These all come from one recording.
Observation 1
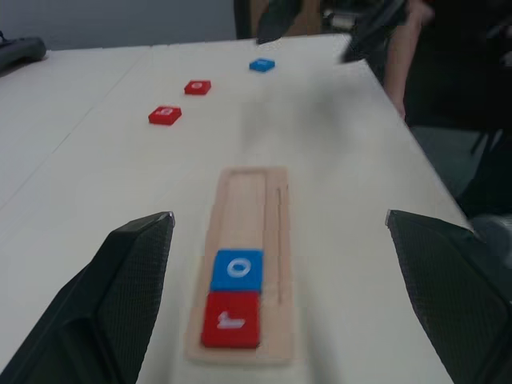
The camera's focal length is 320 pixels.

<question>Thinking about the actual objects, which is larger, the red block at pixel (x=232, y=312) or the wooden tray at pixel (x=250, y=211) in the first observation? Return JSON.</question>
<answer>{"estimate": "wooden tray"}</answer>
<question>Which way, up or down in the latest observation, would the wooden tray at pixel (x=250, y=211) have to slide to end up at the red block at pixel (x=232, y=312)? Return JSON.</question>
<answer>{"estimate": "down"}</answer>
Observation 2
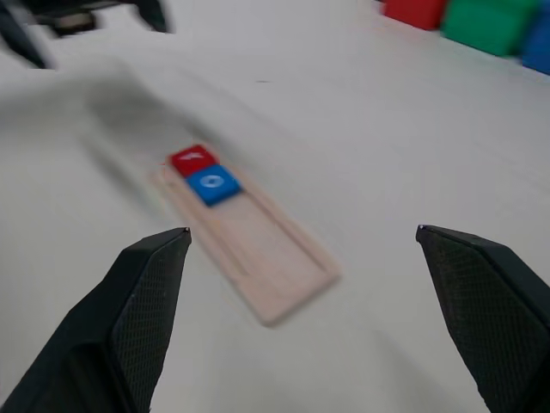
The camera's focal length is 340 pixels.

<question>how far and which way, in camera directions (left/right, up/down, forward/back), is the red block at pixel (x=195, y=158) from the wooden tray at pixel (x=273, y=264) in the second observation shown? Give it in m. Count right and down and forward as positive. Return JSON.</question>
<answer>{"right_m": -0.061, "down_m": -0.075, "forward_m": 0.052}</answer>
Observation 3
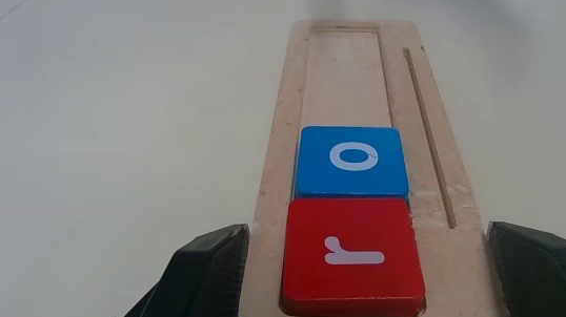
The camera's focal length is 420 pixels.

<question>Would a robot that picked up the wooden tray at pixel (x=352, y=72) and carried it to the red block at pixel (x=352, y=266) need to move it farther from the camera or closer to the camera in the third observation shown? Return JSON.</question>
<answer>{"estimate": "closer"}</answer>
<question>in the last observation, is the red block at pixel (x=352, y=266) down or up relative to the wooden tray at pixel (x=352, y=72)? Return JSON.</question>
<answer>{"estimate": "down"}</answer>
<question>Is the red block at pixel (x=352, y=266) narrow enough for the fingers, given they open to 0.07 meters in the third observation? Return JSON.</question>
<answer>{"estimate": true}</answer>
